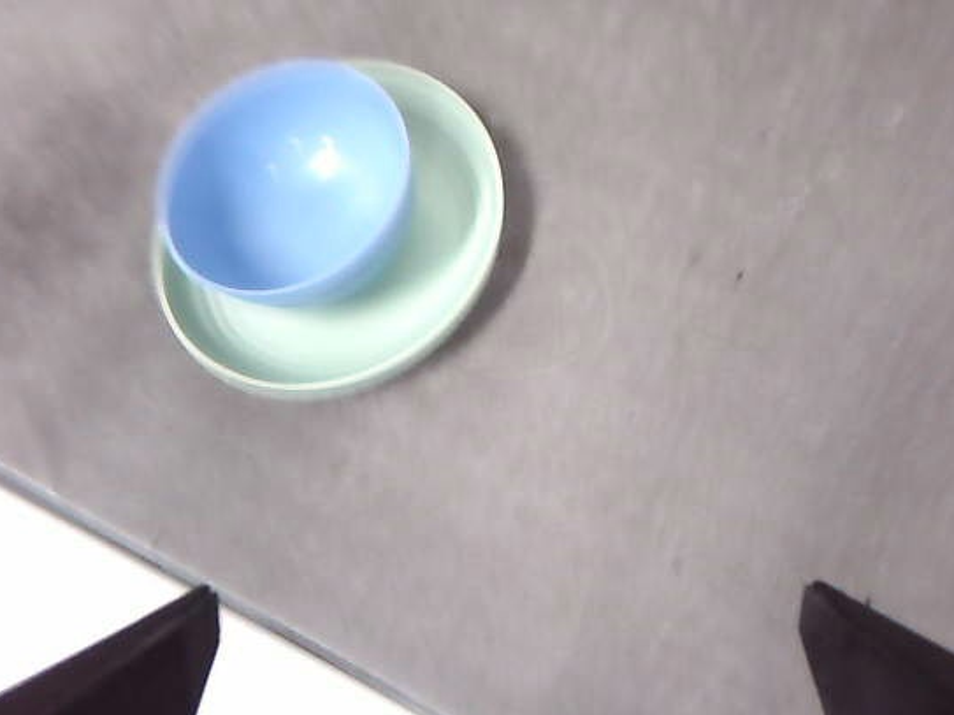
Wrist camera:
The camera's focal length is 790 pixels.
### how far r the fingers from the bowl at pixel (281, 192)
Answer in centimeters. Roughly is fine.
approx. 39 centimetres

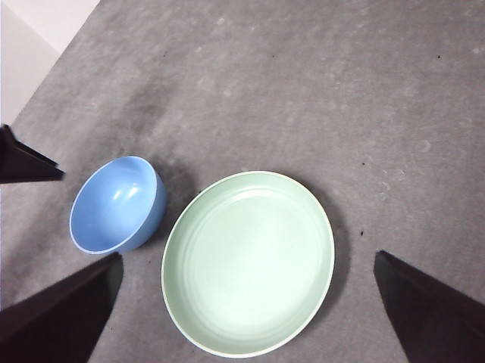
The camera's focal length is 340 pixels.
### how far r the fingers from the plate at pixel (248, 260)
Answer in centimeters. Roughly is fine.
approx. 27 centimetres

